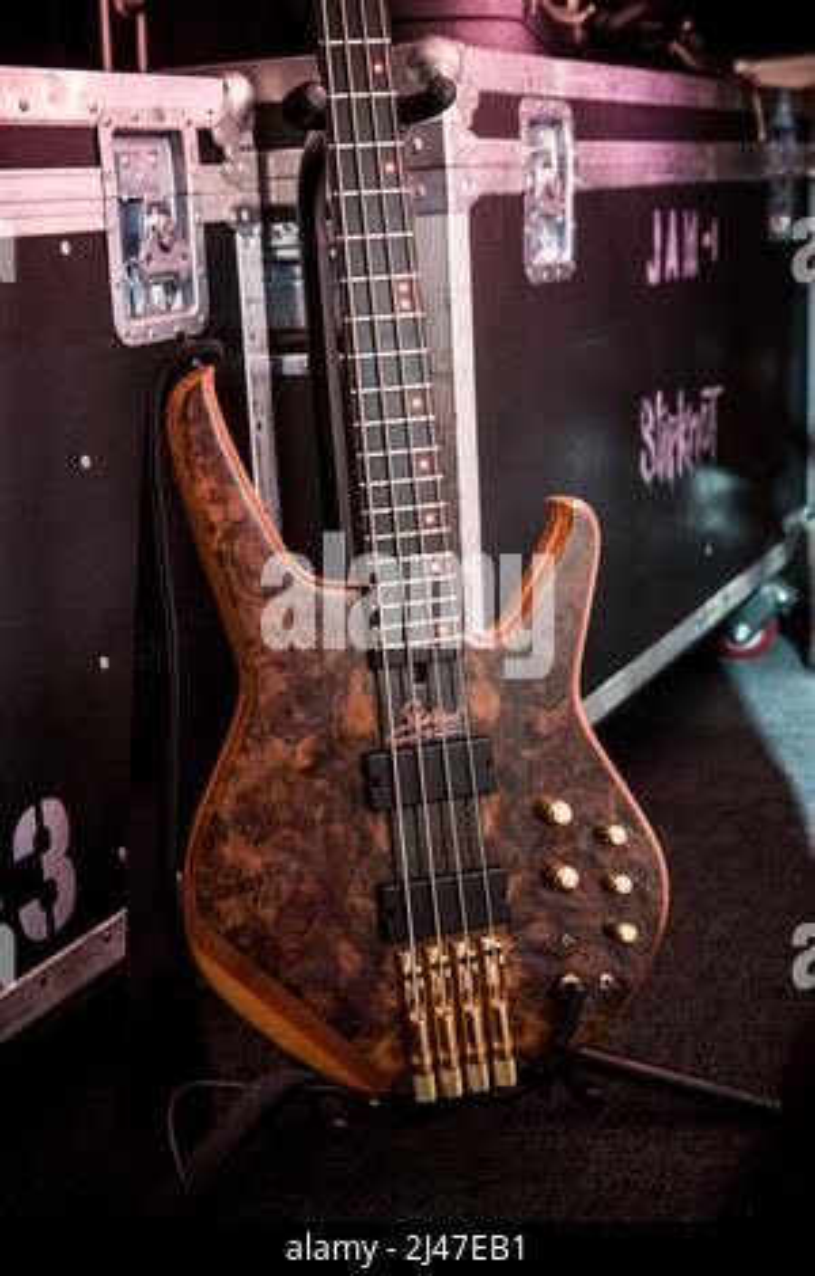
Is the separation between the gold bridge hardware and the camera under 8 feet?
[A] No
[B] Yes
[B]
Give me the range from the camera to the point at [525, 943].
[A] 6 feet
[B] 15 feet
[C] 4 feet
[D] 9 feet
[A]
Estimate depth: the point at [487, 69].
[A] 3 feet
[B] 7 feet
[B]
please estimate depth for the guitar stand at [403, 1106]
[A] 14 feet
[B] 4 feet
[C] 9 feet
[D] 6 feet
[D]
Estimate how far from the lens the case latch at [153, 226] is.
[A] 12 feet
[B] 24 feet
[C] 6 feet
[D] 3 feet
[C]
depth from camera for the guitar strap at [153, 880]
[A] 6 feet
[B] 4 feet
[A]
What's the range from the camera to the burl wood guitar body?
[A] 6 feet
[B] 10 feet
[A]
